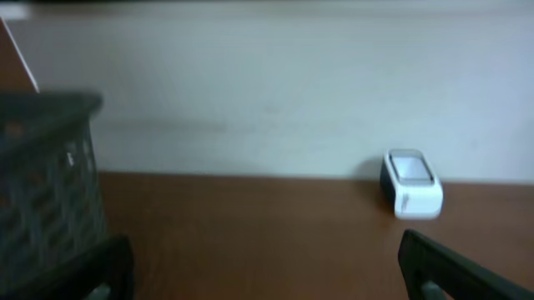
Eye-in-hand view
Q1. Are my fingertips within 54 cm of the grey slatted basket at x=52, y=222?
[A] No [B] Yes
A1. B

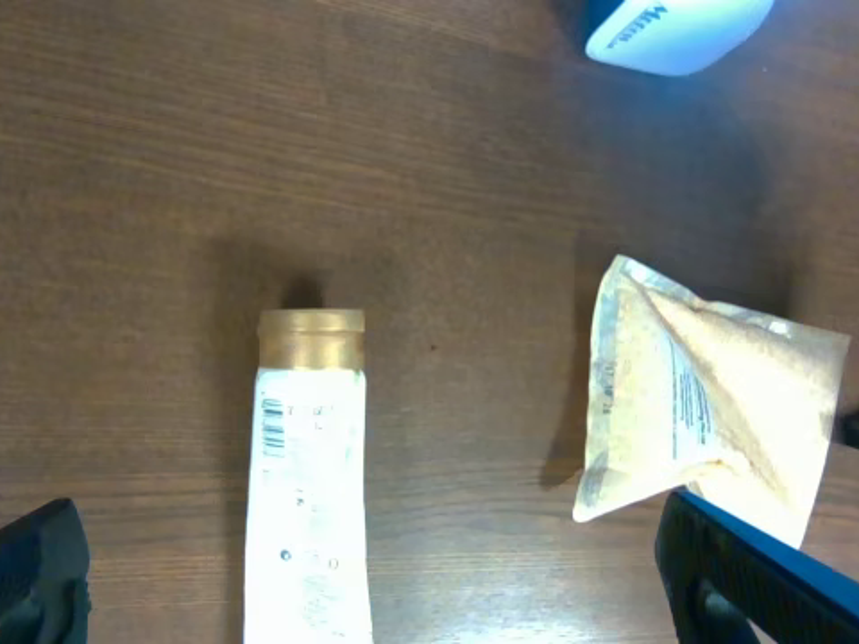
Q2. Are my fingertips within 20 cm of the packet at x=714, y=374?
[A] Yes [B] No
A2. B

